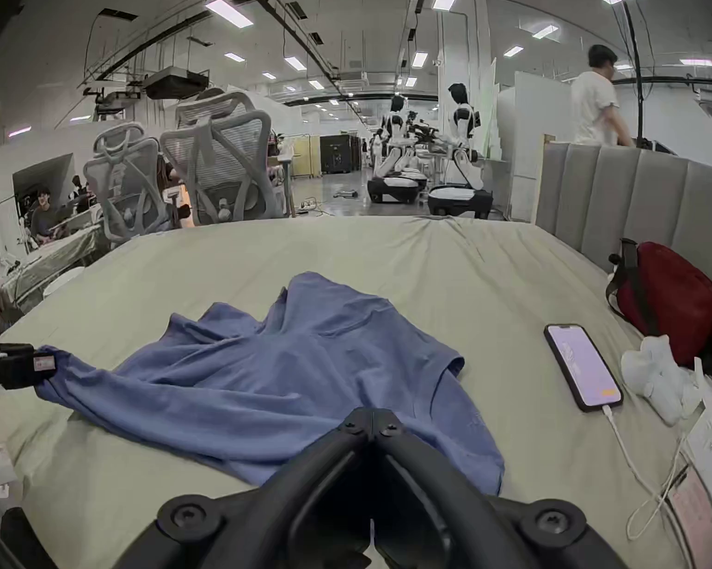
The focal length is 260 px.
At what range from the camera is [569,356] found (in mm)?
271

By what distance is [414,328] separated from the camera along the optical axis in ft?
1.12

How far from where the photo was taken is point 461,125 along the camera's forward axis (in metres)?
2.18

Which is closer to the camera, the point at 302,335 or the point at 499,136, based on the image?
the point at 302,335

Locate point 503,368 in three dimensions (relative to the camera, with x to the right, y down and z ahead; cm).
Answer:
(18.5, 10.5, 28.5)

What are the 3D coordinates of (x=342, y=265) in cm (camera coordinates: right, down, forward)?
(-3.0, -4.2, 58.1)

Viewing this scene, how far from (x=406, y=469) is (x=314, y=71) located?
838.3 centimetres

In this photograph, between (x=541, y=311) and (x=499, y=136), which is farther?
(x=499, y=136)

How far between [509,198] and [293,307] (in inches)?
117.79

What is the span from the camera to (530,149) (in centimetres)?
214.8

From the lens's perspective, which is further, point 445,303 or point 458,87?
point 458,87

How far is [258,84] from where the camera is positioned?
5706 mm

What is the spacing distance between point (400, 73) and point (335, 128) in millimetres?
2334

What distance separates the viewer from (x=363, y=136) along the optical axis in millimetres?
6246

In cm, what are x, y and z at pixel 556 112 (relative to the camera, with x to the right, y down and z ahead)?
(205.5, -186.0, 182.6)

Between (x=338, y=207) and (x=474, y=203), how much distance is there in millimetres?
1768

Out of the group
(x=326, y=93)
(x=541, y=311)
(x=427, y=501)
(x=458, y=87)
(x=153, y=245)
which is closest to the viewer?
(x=427, y=501)

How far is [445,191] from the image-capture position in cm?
261.3

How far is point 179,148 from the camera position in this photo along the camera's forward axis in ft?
2.82

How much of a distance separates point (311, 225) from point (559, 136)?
2880 millimetres

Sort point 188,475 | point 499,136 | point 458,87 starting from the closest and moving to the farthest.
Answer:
point 188,475
point 458,87
point 499,136

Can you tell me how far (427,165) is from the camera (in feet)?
12.43

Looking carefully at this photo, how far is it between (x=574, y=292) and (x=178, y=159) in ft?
4.72
